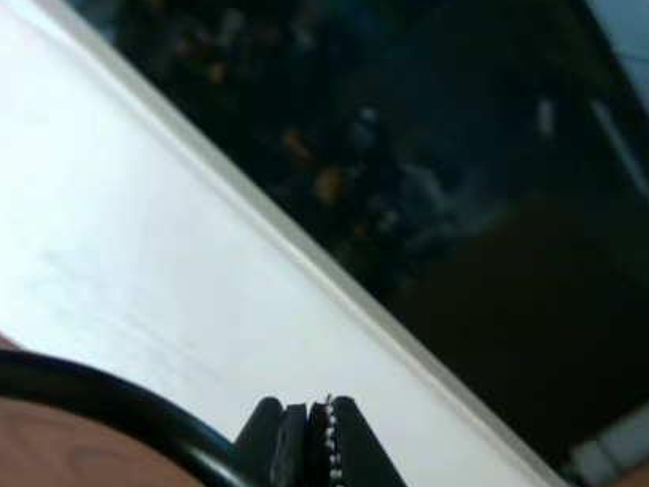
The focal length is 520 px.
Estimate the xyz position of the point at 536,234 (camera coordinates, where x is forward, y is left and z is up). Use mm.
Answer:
(857, -347, 14)

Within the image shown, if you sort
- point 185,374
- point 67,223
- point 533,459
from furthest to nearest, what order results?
1. point 533,459
2. point 185,374
3. point 67,223

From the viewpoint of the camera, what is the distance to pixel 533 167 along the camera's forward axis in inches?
32.02

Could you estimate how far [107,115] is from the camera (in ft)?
1.83

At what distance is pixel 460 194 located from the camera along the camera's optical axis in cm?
82.1

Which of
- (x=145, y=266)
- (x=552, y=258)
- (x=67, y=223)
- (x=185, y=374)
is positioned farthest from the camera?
(x=552, y=258)

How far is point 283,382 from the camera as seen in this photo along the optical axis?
29.91 inches

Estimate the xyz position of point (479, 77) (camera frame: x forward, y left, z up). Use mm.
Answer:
(751, -223, 240)

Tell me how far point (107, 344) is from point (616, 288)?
2.736 feet

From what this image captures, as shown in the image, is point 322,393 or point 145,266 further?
point 322,393

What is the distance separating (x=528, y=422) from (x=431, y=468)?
25.7 centimetres

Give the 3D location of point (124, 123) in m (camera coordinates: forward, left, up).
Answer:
(0.563, 0.221, 0.133)

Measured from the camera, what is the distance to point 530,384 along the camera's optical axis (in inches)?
38.66

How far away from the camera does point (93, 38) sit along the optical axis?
1.760 ft

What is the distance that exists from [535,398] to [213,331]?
25.65 inches

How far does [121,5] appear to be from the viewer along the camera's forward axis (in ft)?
2.12

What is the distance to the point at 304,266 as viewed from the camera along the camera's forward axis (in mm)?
679

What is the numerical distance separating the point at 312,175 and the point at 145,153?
10.72 inches

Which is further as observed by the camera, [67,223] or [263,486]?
[67,223]

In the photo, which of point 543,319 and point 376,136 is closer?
point 376,136

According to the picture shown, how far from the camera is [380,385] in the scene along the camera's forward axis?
2.577 feet

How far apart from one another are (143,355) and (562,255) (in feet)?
2.24

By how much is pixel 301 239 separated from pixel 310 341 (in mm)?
152
